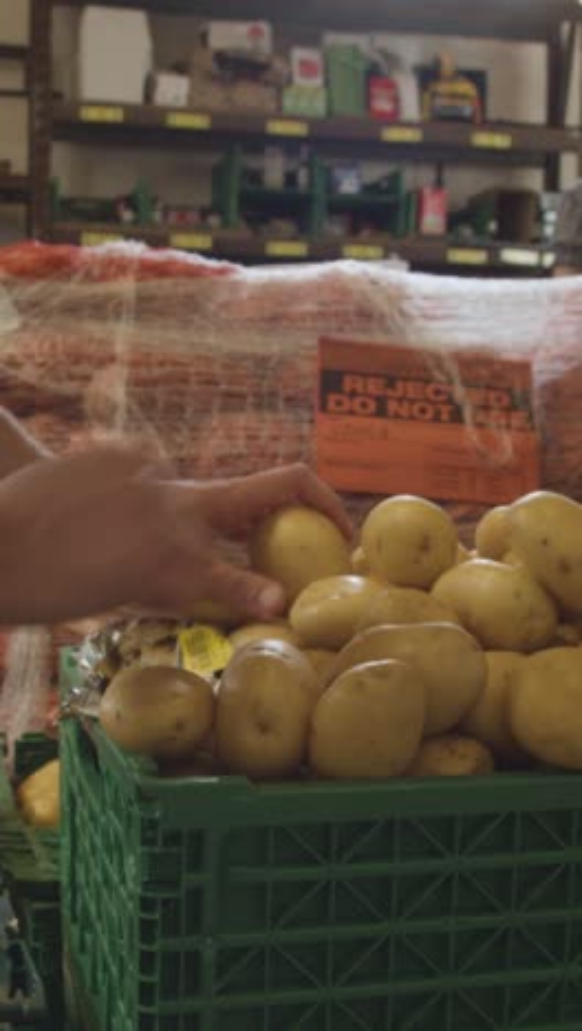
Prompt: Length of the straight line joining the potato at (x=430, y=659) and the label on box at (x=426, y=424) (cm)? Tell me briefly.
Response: About 80 cm apart.

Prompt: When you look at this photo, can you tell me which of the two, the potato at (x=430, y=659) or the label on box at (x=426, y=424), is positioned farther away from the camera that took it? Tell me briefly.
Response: The label on box sits farther back.

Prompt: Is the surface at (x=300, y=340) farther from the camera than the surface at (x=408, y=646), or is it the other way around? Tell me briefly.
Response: Farther: the surface at (x=300, y=340)

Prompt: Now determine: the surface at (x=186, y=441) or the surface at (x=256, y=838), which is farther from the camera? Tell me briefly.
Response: Looks like the surface at (x=186, y=441).

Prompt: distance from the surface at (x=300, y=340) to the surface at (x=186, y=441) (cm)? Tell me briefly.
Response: approx 16 cm

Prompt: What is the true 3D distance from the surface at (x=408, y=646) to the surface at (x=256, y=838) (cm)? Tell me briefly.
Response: About 17 cm apart.

